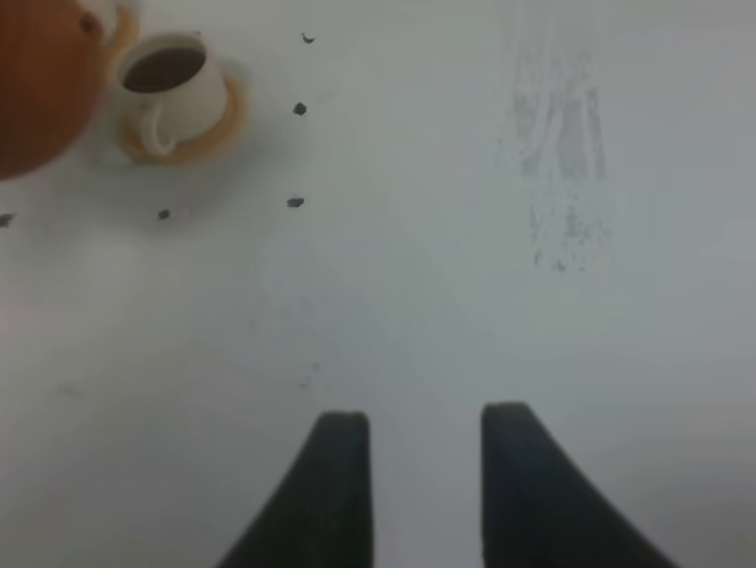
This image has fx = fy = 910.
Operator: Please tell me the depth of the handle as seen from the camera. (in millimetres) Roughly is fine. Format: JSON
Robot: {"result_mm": 502}
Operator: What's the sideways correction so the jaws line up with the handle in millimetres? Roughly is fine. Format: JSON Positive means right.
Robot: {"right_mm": -126}
